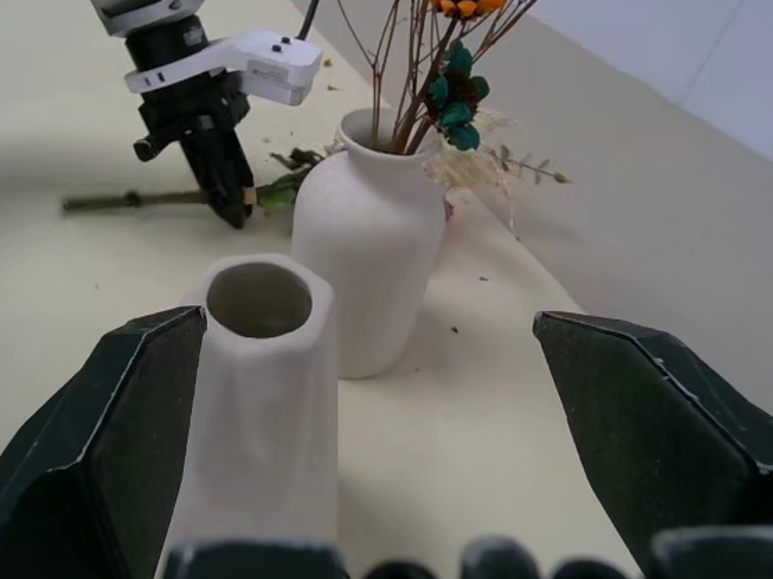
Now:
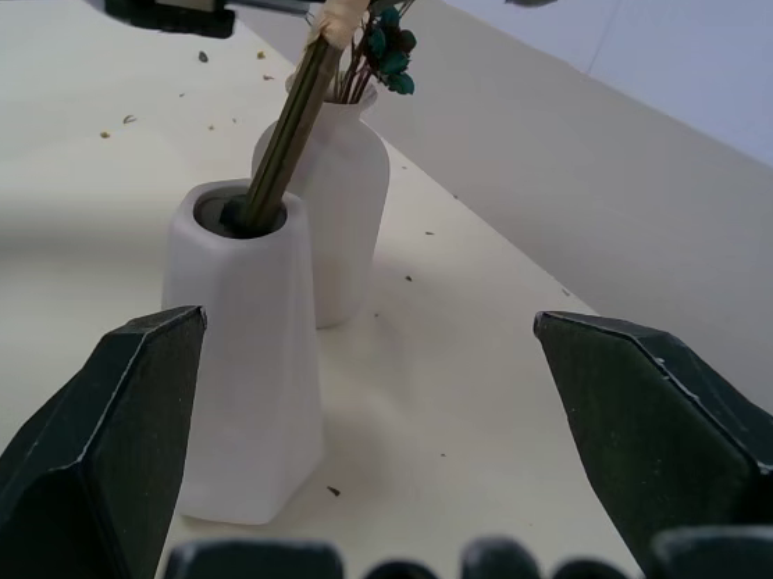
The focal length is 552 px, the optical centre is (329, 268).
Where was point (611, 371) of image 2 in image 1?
on the gripper
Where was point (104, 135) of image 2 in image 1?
hidden
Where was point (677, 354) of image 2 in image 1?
on the gripper
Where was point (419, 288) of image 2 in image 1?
[464, 340]
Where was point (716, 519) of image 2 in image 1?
on the gripper
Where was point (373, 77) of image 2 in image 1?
[432, 126]
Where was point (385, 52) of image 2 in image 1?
[447, 102]
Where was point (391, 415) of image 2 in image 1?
[417, 489]
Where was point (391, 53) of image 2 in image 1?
[454, 103]
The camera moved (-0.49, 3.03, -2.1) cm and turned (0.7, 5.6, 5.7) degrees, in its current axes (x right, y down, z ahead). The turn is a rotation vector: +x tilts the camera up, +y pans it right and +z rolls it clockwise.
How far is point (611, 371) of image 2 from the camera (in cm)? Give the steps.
Match in image 1: it moves with the camera, so can't triangulate
Depth by eye ≈ 8.1 cm
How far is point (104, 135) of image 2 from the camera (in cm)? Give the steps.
Match in image 1: hidden, so can't triangulate
Depth by eye ≈ 47.6 cm
